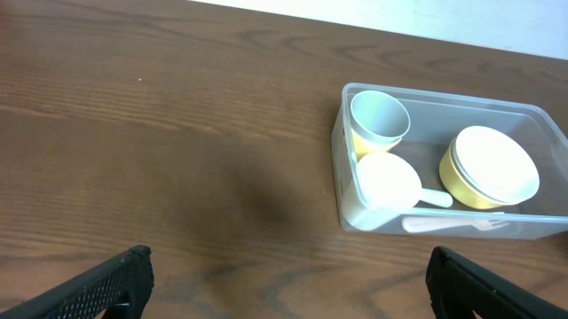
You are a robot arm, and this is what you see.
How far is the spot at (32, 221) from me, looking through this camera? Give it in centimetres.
~32.0cm.
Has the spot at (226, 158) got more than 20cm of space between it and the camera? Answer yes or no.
Yes.
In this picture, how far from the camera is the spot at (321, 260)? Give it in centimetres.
~34.7cm.
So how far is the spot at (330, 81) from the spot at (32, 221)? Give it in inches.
~18.6in.
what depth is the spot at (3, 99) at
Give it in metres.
~0.401m.
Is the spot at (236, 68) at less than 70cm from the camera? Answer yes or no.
Yes.
